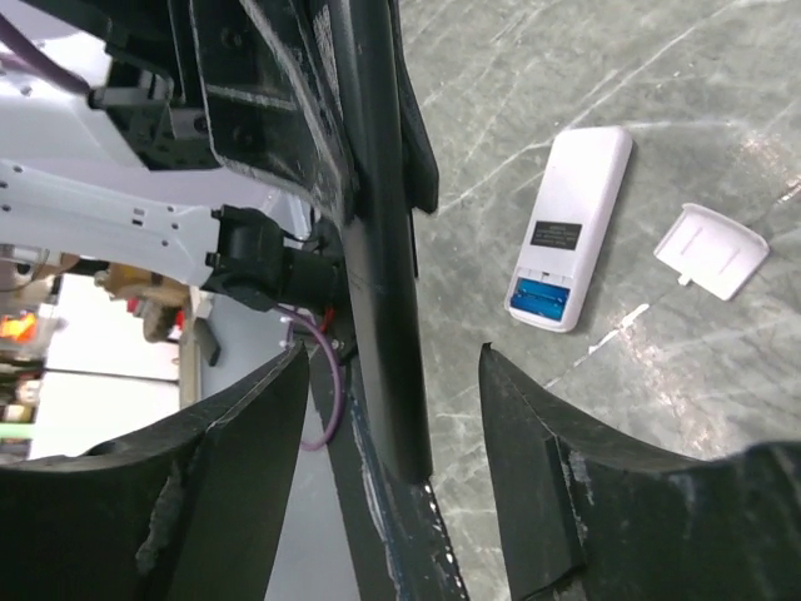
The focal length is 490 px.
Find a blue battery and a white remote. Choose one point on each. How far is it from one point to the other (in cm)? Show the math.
Blue battery: at (541, 299), depth ≈ 32.3 cm
White remote: at (588, 159), depth ≈ 31.2 cm
Gap across the image ≈ 9.3 cm
Depth gap = 32.3 - 31.2 = 1.1 cm
Distance = √(gap across the image² + depth gap²) = √(9.3² + 1.1²) = 9.4 cm
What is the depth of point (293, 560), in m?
0.51
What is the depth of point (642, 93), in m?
0.31
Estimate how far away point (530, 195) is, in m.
0.37
